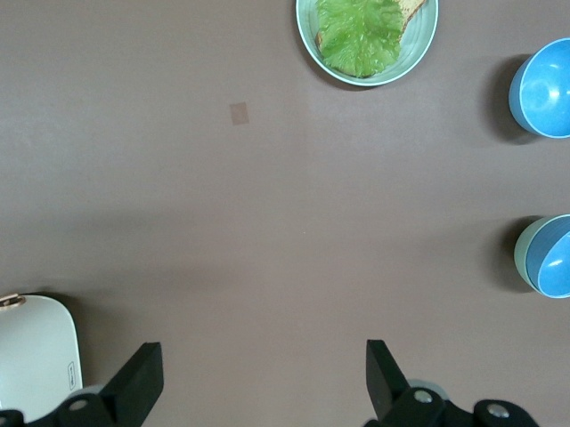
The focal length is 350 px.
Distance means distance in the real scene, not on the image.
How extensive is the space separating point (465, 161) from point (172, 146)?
1.468 ft

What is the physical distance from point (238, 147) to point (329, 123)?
0.455ft

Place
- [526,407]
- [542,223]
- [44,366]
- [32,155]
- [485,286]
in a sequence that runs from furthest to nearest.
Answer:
[526,407] → [485,286] → [542,223] → [32,155] → [44,366]

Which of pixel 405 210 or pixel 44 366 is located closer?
pixel 44 366

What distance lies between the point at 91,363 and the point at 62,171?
0.30 m

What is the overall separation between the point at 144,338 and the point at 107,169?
26.7 cm

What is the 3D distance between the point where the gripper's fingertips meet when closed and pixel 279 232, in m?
0.37

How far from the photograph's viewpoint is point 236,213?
1.709 feet

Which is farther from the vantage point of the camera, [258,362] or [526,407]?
[526,407]

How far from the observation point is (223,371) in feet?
1.85

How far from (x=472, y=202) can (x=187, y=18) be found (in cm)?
50.8

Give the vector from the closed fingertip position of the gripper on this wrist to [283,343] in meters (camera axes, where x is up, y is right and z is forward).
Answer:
(-0.146, 0.004, 0.401)

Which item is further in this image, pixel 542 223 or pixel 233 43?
pixel 542 223

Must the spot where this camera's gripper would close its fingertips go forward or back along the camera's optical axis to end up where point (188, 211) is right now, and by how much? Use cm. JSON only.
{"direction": "forward", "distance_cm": 34.9}

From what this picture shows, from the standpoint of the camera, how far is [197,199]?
51.2 centimetres

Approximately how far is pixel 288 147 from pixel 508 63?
35.9 centimetres

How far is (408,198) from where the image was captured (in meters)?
0.54

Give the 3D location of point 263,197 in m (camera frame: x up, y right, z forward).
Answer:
(0.029, -0.037, 0.521)

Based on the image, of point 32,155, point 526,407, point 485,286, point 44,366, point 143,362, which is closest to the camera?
point 143,362

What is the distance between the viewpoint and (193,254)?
0.53 m

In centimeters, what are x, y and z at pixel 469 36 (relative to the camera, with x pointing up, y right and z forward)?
(26.8, 27.0, 50.7)

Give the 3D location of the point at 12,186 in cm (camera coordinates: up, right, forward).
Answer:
(4.4, -39.3, 48.8)

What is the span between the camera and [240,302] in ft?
1.79

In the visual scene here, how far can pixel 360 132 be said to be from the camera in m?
0.52

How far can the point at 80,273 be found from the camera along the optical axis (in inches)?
20.30

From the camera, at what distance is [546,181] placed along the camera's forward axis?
21.90 inches

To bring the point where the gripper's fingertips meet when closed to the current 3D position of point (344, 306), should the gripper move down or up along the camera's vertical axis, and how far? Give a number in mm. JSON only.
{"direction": "down", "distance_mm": 83}
